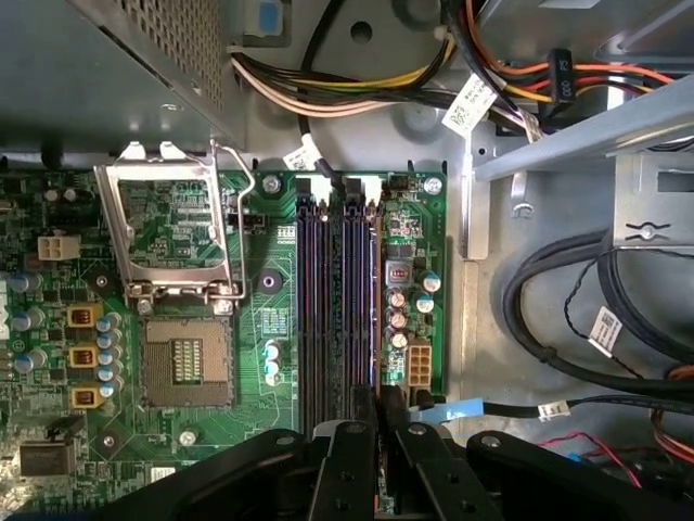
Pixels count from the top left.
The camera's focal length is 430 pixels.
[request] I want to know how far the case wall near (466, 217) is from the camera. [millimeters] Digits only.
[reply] 203
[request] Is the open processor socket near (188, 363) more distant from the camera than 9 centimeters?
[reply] yes
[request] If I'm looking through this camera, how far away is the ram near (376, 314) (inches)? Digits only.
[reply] 7.4
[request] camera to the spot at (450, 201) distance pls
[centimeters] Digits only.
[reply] 20.3
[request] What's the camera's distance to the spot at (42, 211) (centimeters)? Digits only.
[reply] 18.7
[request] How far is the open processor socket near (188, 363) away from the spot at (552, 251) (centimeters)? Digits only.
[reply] 18.0
